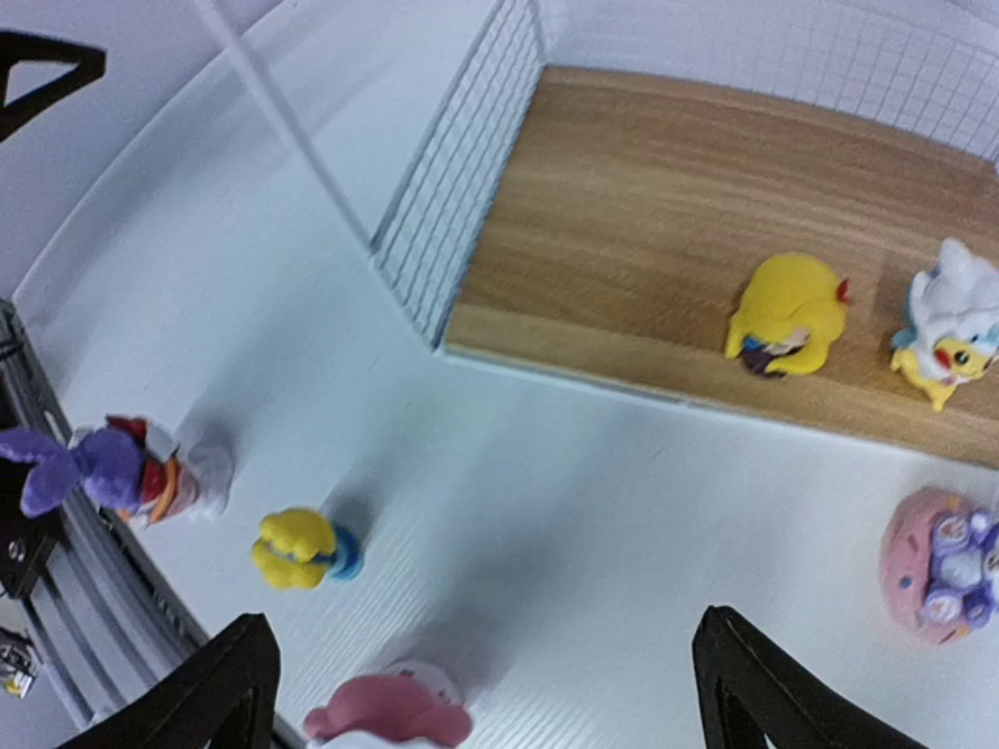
Query: To give the purple bunny near (102, 467) more sideways clearance from the white-and-yellow toy near (948, 328), which way should the purple bunny near (102, 467) be slid in the image, left or right?
Result: left
Query: If the camera swivels sideways, in which direction, left or right, does the white-and-yellow toy near (948, 328) get centred before it is lost?
Result: right
Query: If the purple bunny near (102, 467) were nudged slightly to the right from the camera's view, would the purple bunny near (102, 467) and the small yellow toy near (297, 550) end up further apart or closer together?
Result: closer together
